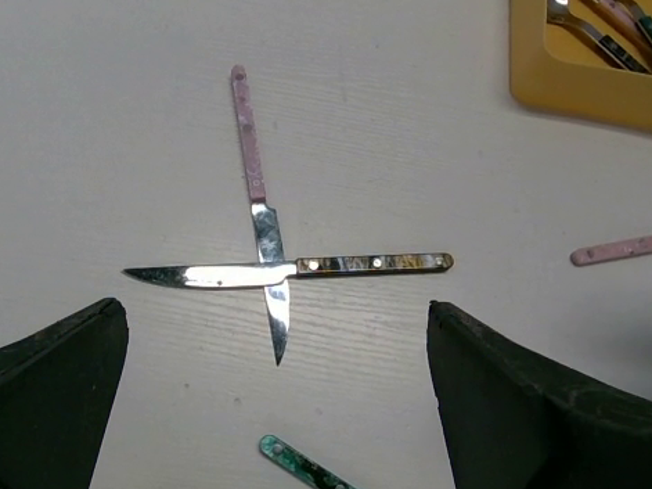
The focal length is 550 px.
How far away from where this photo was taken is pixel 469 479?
114 millimetres

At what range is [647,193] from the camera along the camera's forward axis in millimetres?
458

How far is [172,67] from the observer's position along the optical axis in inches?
16.84

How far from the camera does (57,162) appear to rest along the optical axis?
0.39 meters

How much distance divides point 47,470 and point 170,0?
0.43 m

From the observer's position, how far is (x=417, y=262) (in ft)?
1.30

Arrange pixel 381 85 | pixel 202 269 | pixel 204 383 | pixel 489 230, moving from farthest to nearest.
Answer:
pixel 381 85, pixel 489 230, pixel 202 269, pixel 204 383

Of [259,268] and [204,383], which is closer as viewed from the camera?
[204,383]

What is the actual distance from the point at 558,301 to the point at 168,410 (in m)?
0.29

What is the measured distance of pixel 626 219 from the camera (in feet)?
1.46

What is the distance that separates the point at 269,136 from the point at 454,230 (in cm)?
15.9

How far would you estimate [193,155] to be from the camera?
1.326 ft

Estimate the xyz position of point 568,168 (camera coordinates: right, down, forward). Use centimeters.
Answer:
(19.7, -6.2, 45.3)

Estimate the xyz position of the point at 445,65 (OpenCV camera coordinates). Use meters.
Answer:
(0.101, -0.152, 0.469)

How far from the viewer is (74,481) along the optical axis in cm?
11.2

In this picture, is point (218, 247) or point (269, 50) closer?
point (218, 247)

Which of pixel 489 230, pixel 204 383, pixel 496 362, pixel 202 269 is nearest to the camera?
pixel 496 362

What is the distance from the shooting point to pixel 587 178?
1.486ft

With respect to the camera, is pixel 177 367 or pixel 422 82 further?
pixel 422 82

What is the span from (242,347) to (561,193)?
0.916ft

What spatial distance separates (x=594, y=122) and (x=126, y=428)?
17.29 inches

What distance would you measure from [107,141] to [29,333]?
148 mm

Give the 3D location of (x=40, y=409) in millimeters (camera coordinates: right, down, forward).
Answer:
(-53, 31, 97)
